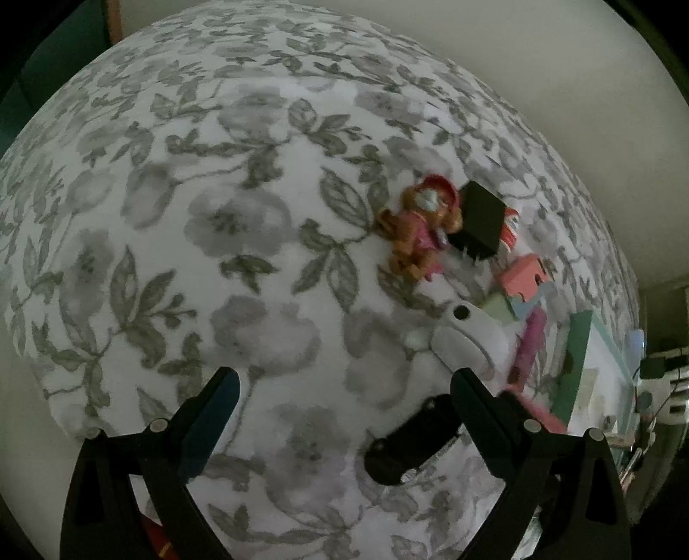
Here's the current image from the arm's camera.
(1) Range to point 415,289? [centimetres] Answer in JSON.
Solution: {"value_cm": 17.8}
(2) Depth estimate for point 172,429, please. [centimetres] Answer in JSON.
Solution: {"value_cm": 6.3}
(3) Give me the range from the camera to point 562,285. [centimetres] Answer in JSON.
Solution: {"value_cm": 22.8}
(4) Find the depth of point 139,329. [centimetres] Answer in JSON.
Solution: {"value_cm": 12.9}
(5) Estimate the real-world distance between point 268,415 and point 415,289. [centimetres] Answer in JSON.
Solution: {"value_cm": 12.5}
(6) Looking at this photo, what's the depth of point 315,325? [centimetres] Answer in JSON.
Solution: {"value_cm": 15.7}
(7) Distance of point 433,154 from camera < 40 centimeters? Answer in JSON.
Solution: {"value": true}
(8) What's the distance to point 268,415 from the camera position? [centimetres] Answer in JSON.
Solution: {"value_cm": 13.9}
